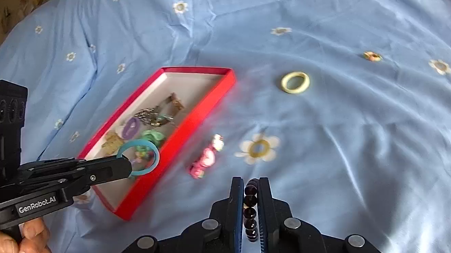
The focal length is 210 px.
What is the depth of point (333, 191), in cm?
17.4
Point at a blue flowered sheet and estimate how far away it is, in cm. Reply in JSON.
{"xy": [397, 151], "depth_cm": 17.3}
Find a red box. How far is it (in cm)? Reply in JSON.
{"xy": [200, 88], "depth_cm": 37.8}
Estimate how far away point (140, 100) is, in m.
0.417
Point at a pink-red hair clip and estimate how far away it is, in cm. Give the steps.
Position in the image: (206, 160)
Opposite edges: (192, 177), (222, 139)
Size in pixels = √((222 − 192)² + (177 − 139)²) = 48 px
Actual size ≈ 5.9 cm
Depth = focal length × actual size ÷ size in pixels = 210 × 5.9 ÷ 48 = 25.8 cm
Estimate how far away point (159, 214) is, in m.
0.206
